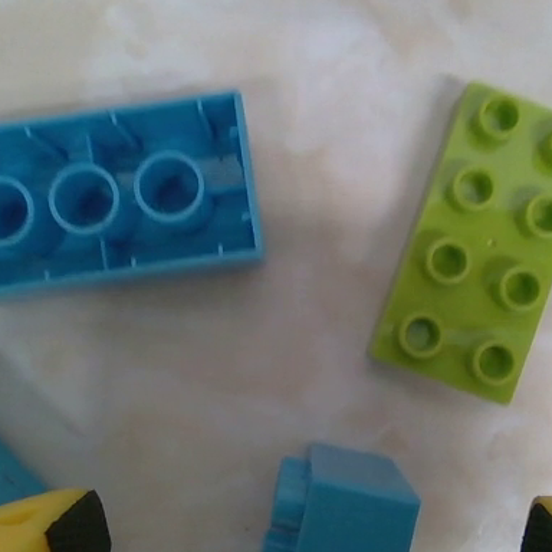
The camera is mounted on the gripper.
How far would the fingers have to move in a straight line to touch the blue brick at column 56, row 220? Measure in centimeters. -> 8 centimeters
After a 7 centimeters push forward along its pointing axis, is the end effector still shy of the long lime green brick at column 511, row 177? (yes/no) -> no
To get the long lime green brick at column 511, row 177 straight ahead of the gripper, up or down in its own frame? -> up
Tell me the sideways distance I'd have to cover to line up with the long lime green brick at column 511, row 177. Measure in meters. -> right by 0.04 meters
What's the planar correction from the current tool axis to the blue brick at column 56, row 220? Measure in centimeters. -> left by 5 centimeters / up by 4 centimeters
